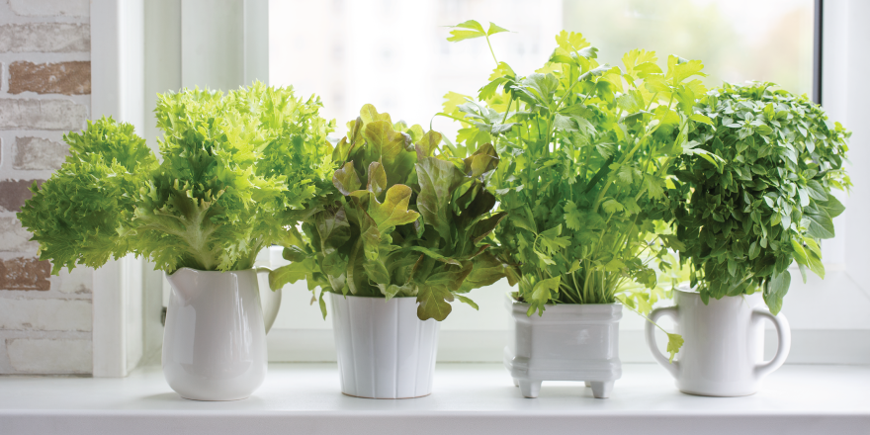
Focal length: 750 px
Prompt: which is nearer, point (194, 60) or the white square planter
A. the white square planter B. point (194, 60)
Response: A.

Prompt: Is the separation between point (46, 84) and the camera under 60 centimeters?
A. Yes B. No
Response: B.

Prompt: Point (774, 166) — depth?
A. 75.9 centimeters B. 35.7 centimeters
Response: A.

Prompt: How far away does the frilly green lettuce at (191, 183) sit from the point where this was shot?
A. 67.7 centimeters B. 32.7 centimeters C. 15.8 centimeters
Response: A.

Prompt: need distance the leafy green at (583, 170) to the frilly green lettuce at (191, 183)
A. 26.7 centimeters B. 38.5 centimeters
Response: B.

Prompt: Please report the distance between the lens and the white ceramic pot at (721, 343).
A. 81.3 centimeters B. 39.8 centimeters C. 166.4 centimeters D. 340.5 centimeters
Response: A.

